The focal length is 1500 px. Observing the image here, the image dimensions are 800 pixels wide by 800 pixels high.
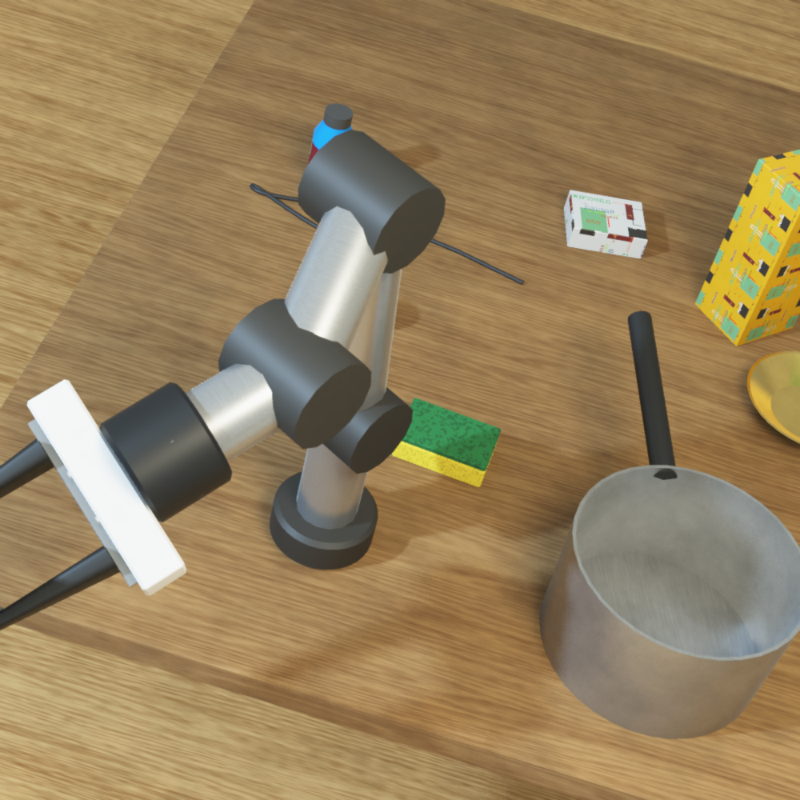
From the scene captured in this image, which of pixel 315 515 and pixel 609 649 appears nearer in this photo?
pixel 609 649

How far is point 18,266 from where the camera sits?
2789 millimetres

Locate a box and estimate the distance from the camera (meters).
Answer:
(605, 224), 1.658 meters

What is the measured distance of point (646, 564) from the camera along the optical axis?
134.4 cm

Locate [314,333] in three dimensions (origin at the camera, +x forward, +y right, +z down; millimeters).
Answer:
(967, -55, -43)

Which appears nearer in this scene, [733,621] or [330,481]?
[330,481]

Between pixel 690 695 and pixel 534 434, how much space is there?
346 mm

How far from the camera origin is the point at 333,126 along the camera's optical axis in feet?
5.193

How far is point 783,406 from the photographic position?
153.4 centimetres

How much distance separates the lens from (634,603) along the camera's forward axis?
1.308 m

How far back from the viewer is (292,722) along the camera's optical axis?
7.244 ft

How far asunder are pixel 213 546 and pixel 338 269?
0.375 m

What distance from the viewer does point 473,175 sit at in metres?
1.723

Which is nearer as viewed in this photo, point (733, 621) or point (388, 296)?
point (388, 296)

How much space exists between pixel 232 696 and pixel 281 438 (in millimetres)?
949

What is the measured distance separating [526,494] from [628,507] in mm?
114

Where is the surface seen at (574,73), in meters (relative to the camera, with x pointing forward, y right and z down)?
(1.926, 0.225, -0.420)

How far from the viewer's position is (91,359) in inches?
54.97

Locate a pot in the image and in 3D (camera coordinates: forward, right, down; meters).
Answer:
(670, 587), at (1.330, 0.240, 0.167)
